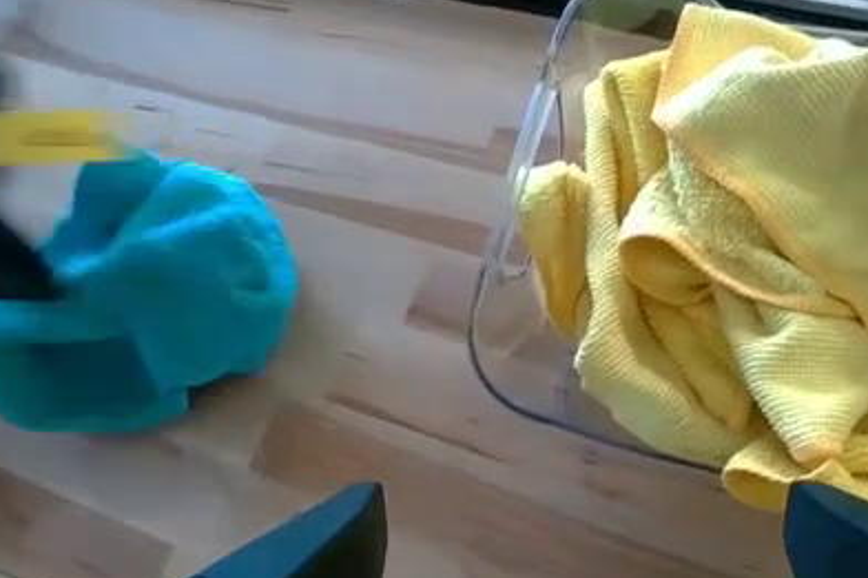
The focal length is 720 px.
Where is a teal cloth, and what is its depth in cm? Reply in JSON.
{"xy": [167, 255], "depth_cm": 29.3}
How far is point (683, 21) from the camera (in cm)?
24.2
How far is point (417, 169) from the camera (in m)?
0.371
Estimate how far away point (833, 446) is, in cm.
19.9
